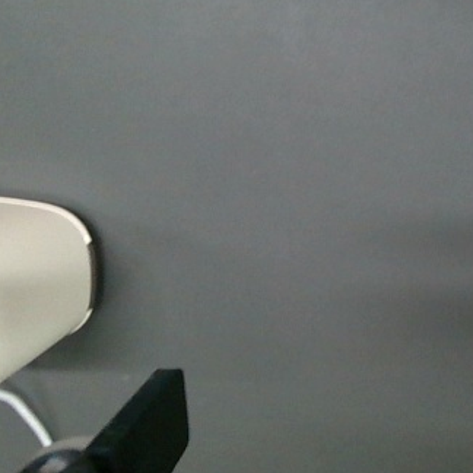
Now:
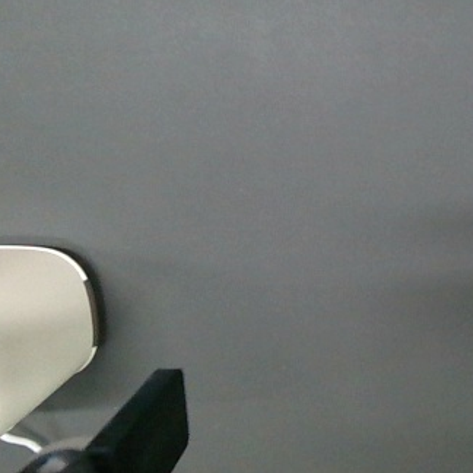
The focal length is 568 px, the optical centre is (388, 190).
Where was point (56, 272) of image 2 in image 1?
[61, 232]
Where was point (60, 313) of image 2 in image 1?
[62, 273]
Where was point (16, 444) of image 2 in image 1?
[1, 400]
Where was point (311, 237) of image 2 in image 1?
[318, 226]
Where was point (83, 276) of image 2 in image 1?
[87, 239]
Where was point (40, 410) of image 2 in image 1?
[28, 368]
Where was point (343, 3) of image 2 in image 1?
[378, 0]
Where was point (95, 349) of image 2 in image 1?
[90, 312]
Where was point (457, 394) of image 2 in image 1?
[442, 396]
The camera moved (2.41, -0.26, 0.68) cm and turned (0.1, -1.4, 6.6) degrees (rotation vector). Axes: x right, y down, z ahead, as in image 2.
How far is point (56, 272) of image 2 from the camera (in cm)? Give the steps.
Same point in image 1: (61, 232)
Lens distortion: small
Without the rotation = (61, 232) rotated by (-0.1, 1.4, -6.6) degrees = (86, 268)
Disparity in x = 86 - 56 = 30 px
Pixels from centre = 86 - 388 = -302 px
Depth = (focal length * move right - pixels from centre * move ahead) / disparity = (568 * 2.41 - (-302) * 0.68) / 30 = (1368.88 - (-205.36)) / 30 = 1574.24 / 30 = 52.5 cm
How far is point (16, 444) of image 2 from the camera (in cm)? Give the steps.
Same point in image 1: (1, 400)
Lens distortion: too large to triangulate
Estimated depth: about 59.7 cm
